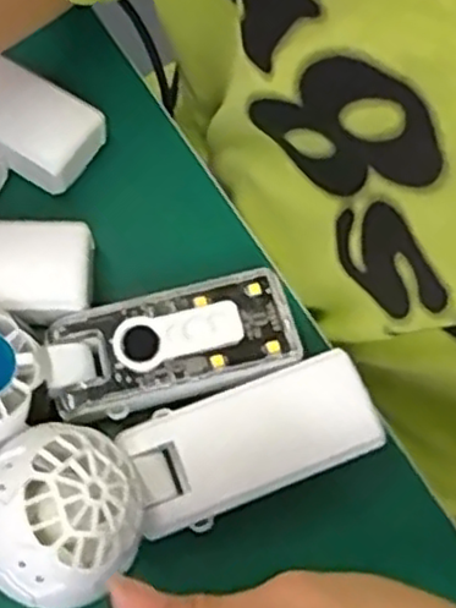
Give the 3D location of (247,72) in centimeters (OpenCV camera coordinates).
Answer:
(0.8, -9.4, 31.1)

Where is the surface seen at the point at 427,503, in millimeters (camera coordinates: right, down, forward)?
(79, 77, 344)

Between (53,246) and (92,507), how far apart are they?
0.403ft

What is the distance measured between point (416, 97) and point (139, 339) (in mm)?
168

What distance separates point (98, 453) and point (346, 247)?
0.13 m

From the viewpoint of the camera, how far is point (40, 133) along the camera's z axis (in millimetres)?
372

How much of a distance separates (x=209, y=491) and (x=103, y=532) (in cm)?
5.9

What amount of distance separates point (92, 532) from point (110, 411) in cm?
7.0

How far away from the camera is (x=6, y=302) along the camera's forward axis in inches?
13.90

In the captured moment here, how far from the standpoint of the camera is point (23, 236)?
359 mm

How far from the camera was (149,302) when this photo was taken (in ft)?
1.19

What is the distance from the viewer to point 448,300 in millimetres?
279

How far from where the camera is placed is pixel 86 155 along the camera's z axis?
39.4 cm

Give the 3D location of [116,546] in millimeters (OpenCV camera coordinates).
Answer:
(-41, 85, 297)

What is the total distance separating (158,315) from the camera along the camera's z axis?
1.185 ft

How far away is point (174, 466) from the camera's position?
0.35 meters

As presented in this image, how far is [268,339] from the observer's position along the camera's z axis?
361 millimetres
